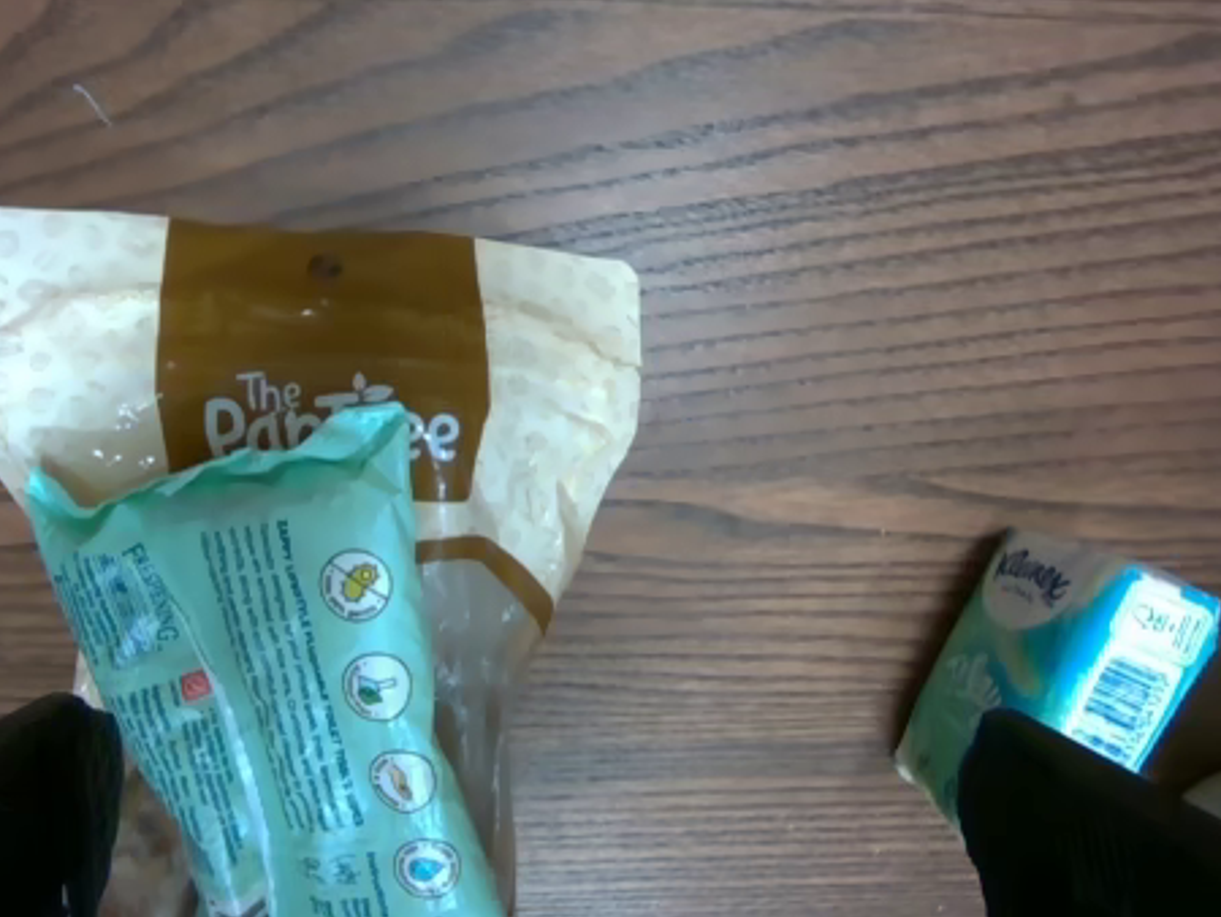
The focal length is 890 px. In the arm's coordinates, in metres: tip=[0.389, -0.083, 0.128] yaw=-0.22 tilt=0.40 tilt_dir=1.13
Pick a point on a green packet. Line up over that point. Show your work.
Green packet: at (237, 581)
Spot straight below the gripper: (485, 557)
Offset right in the image ≈ -0.046 m
Offset up in the image ≈ 0.003 m
Image right, in the arm's axes = (cos(yaw), sin(yaw)) = (cos(-0.22), sin(-0.22)) = (0.976, -0.218)
Image up, in the arm's axes = (-sin(yaw), cos(yaw)) = (0.218, 0.976)
Move = offset right × image right + offset up × image up = -0.046 × (0.976, -0.218) + 0.003 × (0.218, 0.976) = (-0.044, 0.013) m
Target = tip + move = (0.389, -0.083) + (-0.044, 0.013) = (0.345, -0.070) m
Distance to move = √((-0.044)² + 0.013²) = 0.046 m
Lined up to begin with (within 0.02 m)? 0.046 ≥ 0.02, so no
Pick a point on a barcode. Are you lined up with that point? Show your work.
Barcode: at (1130, 695)
Spot straight below the gripper: (485, 557)
Offset right in the image ≈ 0.140 m
Offset up in the image ≈ -0.027 m
Image right, in the arm's axes = (cos(yaw), sin(yaw)) = (cos(-0.22), sin(-0.22)) = (0.976, -0.218)
Image up, in the arm's axes = (-sin(yaw), cos(yaw)) = (0.218, 0.976)
Move = offset right × image right + offset up × image up = 0.140 × (0.976, -0.218) + (-0.027) × (0.218, 0.976) = (0.131, -0.057) m
Target = tip + move = (0.389, -0.083) + (0.131, -0.057) = (0.520, -0.140) m
Distance to move = √(0.131² + (-0.057)²) = 0.143 m
Lined up (within 0.02 m)? 0.143 ≥ 0.02, so no
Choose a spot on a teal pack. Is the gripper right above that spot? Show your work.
Teal pack: at (1081, 641)
Spot straight below the gripper: (485, 557)
Offset right in the image ≈ 0.132 m
Offset up in the image ≈ -0.017 m
Image right, in the arm's axes = (cos(yaw), sin(yaw)) = (cos(-0.22), sin(-0.22)) = (0.976, -0.218)
Image up, in the arm's axes = (-sin(yaw), cos(yaw)) = (0.218, 0.976)
Move = offset right × image right + offset up × image up = 0.132 × (0.976, -0.218) + (-0.017) × (0.218, 0.976) = (0.125, -0.045) m
Target = tip + move = (0.389, -0.083) + (0.125, -0.045) = (0.514, -0.128) m
Distance to move = √(0.125² + (-0.045)²) = 0.133 m
Lined up (within 0.02 m)? 0.133 ≥ 0.02, so no
